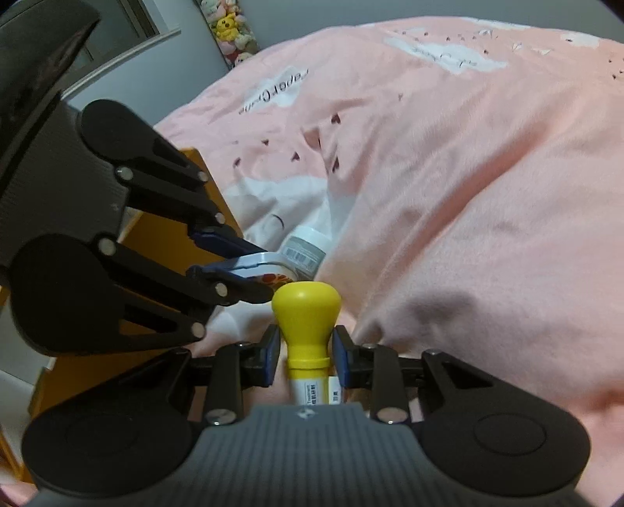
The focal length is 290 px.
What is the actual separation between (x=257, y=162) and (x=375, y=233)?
19.2 centimetres

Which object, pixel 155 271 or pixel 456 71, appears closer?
pixel 155 271

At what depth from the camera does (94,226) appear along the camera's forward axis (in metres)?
0.094

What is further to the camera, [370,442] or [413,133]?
[413,133]

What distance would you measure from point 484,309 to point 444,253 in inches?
1.37

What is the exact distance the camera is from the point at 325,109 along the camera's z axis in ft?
1.179

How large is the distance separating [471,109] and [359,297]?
140 mm

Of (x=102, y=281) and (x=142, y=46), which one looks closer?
(x=102, y=281)

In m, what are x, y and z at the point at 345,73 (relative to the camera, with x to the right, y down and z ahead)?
(0.057, -0.283, 0.370)

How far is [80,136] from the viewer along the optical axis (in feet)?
0.299

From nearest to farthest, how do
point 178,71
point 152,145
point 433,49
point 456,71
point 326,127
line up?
point 152,145 < point 326,127 < point 456,71 < point 433,49 < point 178,71

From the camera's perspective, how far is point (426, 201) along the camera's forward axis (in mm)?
141

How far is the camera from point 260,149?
13.21 inches

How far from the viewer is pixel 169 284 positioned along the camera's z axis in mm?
115

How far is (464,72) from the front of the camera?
1.152 feet

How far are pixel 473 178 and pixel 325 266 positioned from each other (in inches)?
4.58

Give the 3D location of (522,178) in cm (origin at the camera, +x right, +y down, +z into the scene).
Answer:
(9.5, -3.7, 10.0)

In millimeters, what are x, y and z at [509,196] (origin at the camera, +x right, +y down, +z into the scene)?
(86, -28, 101)

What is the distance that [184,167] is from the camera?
14.7 cm

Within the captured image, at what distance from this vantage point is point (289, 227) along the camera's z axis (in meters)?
0.267

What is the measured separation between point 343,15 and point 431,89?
180.6 centimetres

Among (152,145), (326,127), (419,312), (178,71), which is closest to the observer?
(419,312)

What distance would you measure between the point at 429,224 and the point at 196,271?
11.5 centimetres
